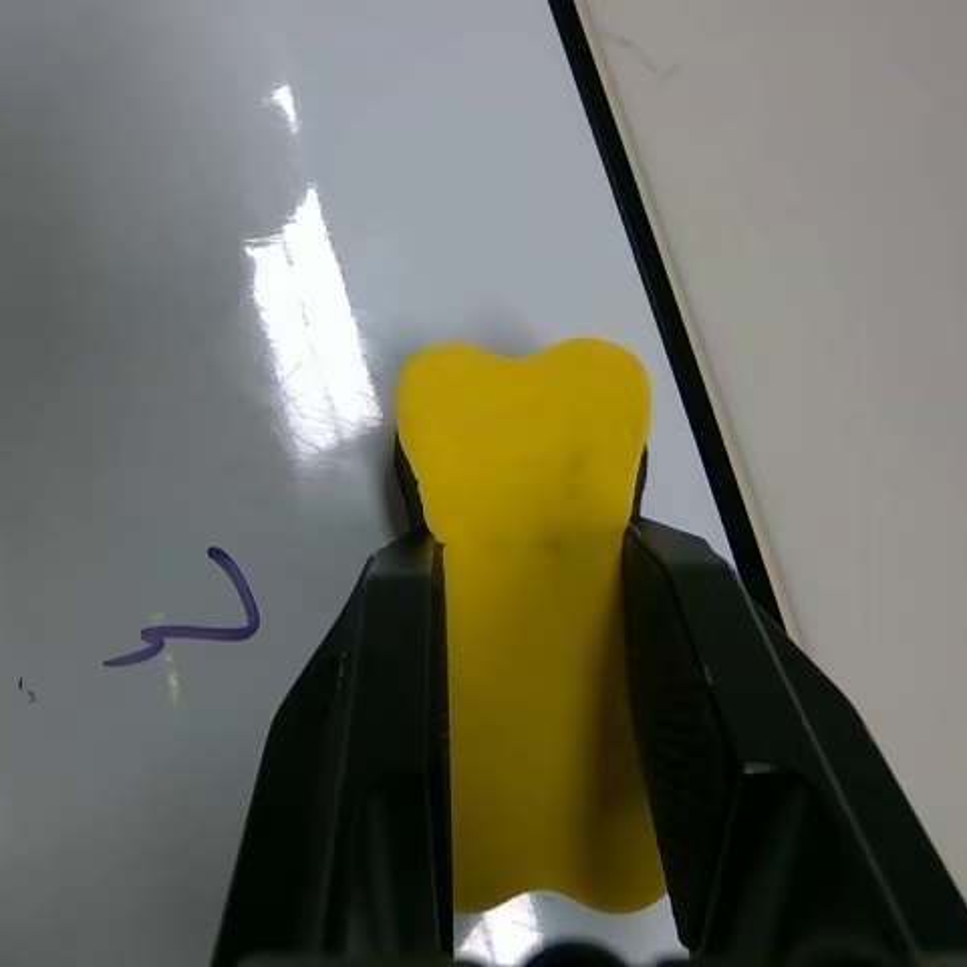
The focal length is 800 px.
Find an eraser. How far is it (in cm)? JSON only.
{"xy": [530, 605], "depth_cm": 9.3}
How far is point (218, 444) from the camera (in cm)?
11.3
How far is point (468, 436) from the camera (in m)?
0.098
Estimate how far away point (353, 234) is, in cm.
12.1
